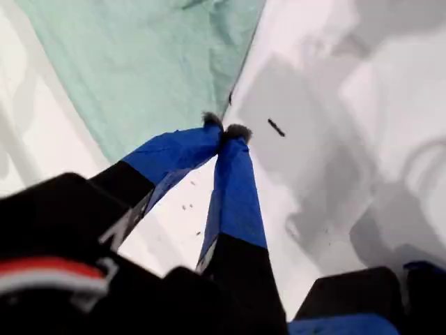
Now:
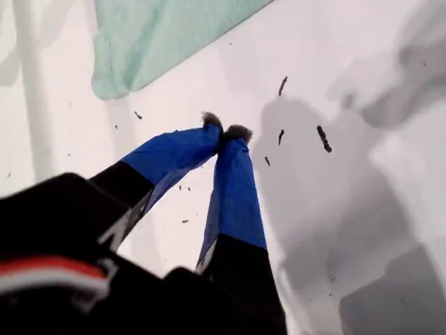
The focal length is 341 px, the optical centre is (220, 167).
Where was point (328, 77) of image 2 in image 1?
[261, 53]
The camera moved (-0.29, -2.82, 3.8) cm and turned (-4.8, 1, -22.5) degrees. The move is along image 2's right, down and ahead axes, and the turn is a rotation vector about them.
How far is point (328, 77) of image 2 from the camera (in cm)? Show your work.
Match in image 1: (261, 53)
Lens distortion: small
Corrected for the turn = (261, 53) rotated by (4.8, -1, 22.5) degrees = (303, 46)
Shift in y = 46 - 77 = -31 px
Pixels from centre = 46 - 167 = -121 px
Depth = (focal length × move down - pixels from centre × move ahead) / shift = (341 × (-2.82) - (-121) × 3.8) / (-31) = (-961.62 - (-459.8)) / (-31) = -501.82 / (-31) = 16.2 cm
